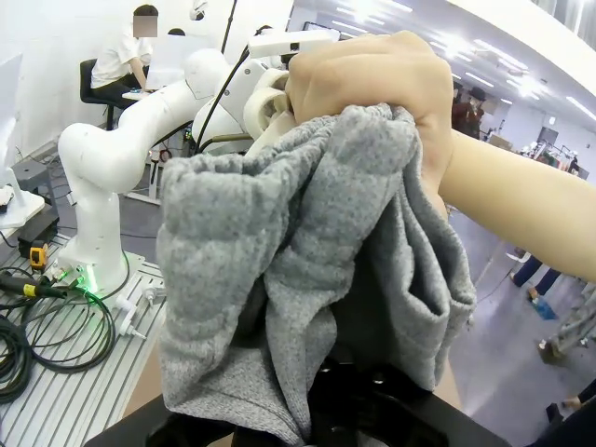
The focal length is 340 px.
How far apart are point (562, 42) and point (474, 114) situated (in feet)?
5.32

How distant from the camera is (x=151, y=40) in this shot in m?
2.19

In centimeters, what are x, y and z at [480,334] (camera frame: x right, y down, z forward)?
(135.9, 76.6, 218.3)

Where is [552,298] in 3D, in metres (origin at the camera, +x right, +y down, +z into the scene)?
(2.816, 0.738, 2.937)

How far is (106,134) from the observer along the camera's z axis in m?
0.59

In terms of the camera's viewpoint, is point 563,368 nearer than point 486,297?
Yes

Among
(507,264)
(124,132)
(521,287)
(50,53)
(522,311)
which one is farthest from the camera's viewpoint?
(507,264)

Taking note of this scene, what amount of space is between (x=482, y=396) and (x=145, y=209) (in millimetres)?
2677

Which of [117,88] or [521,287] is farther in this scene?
[521,287]

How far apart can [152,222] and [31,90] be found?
1.60 metres

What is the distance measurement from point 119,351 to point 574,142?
7.01 m

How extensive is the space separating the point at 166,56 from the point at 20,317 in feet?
5.78

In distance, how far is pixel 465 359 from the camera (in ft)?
6.32

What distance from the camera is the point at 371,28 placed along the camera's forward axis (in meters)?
5.10

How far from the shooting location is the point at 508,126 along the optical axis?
5.30 m

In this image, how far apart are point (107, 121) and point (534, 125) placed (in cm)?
643.3

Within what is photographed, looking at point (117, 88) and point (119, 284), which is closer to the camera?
point (119, 284)

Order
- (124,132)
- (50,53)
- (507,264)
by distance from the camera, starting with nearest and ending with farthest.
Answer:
(124,132) → (50,53) → (507,264)

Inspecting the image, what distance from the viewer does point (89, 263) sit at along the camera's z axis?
2.245 feet

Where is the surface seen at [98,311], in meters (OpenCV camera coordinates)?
(-0.471, 0.188, 0.684)

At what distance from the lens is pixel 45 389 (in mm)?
473

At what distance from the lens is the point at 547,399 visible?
167.4cm

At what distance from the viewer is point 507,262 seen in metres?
3.41
